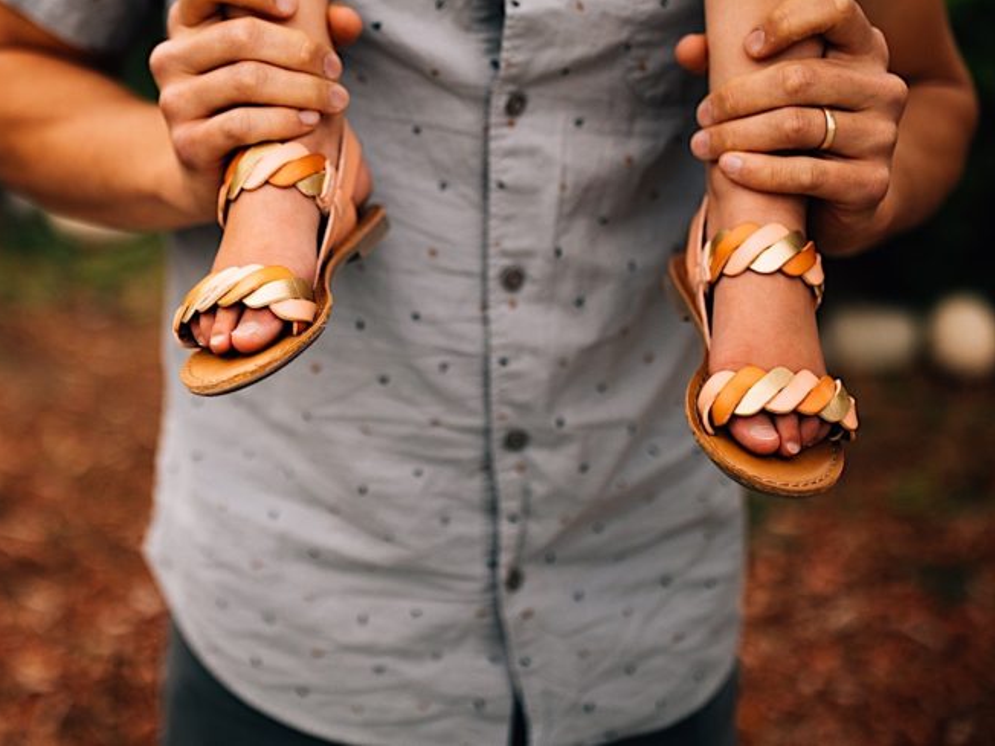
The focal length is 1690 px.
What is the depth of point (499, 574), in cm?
94.6
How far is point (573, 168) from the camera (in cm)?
89.9
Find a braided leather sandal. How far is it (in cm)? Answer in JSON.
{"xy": [756, 379], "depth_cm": 83.4}
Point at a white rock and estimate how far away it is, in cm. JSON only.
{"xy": [872, 339], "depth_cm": 244.1}
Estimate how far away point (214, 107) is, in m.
0.85
